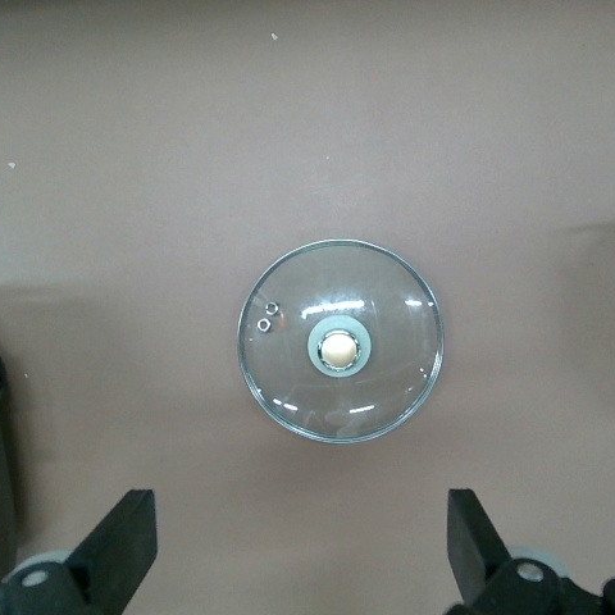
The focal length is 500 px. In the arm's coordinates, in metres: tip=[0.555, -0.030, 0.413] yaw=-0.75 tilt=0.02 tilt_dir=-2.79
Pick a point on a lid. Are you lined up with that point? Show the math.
Lid: at (344, 338)
Spot straight below the gripper: (329, 329)
Error right in the image ≈ 0.016 m
Error up in the image ≈ -0.008 m
Image right, in the arm's axes = (cos(yaw), sin(yaw)) = (cos(-0.75), sin(-0.75)) = (0.732, -0.682)
Image up, in the arm's axes = (-sin(yaw), cos(yaw)) = (0.682, 0.732)
Move = error right * image right + error up * image up = 0.016 * (0.732, -0.682) + (-0.008) * (0.682, 0.732) = (0.006, -0.017) m
New position = tip + move = (0.555, -0.030) + (0.006, -0.017) = (0.561, -0.047) m
Length of the move = sqrt(0.006^2 + (-0.017)^2) = 0.018 m
Lined up (within 0.02 m)? 0.018 < 0.02, so yes
